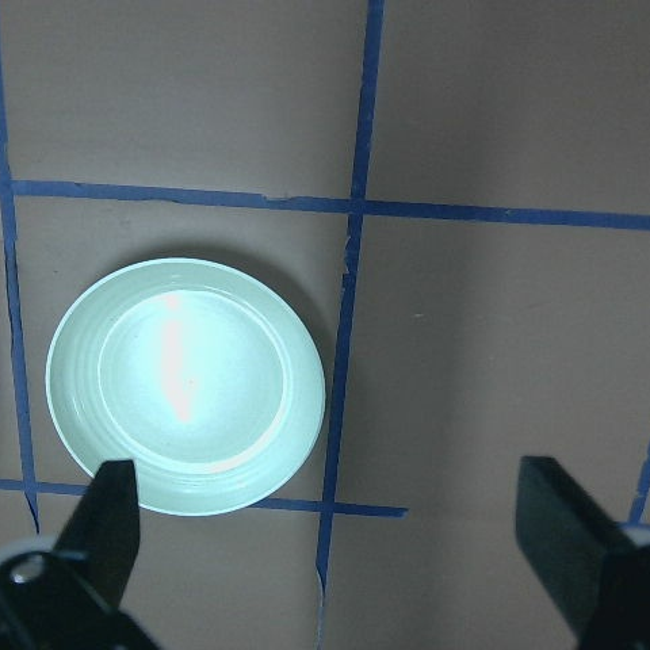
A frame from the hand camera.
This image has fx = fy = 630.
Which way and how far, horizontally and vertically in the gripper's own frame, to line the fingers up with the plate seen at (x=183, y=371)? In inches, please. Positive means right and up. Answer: (-3.5, -2.3)
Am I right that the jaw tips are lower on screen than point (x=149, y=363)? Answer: yes
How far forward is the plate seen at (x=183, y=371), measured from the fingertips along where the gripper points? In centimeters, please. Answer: 29.1
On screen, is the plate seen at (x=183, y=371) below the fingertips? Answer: no
